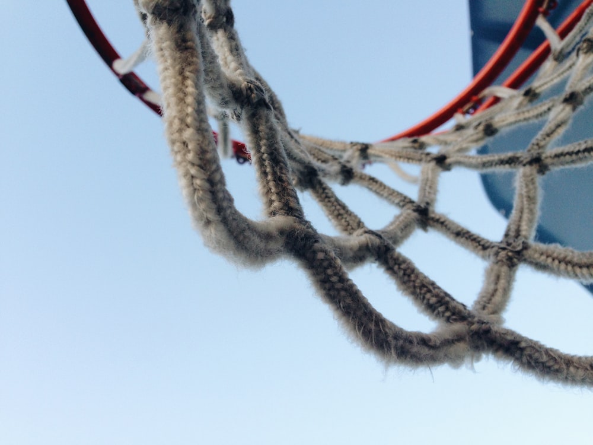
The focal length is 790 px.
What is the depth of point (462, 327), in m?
0.360
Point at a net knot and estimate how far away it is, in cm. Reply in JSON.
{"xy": [250, 95], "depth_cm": 33.9}
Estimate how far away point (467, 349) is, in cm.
35.4
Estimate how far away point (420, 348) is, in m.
0.326
